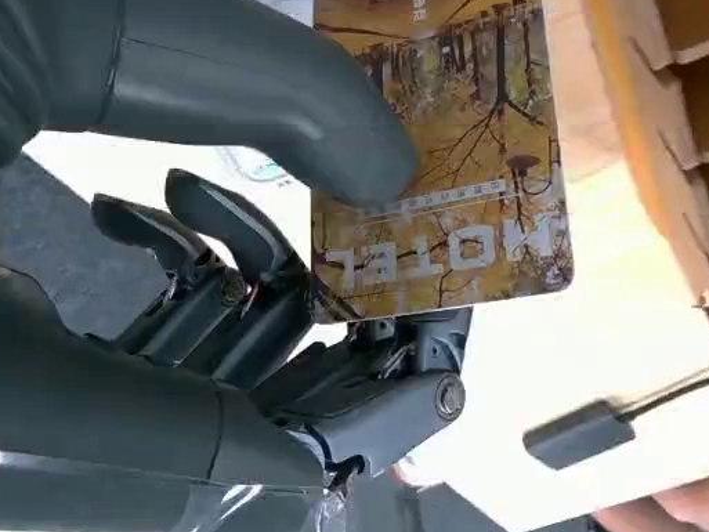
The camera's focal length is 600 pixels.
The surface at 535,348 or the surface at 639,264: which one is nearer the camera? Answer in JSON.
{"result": "surface at 639,264"}
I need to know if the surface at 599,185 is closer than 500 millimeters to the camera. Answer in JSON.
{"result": true}
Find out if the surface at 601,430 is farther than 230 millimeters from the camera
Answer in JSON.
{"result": true}
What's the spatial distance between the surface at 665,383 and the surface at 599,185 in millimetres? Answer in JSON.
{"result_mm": 196}
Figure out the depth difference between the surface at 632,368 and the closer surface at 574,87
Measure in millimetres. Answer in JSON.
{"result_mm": 144}
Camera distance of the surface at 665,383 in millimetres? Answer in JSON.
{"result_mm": 386}
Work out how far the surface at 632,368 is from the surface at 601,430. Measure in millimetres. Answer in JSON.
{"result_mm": 60}
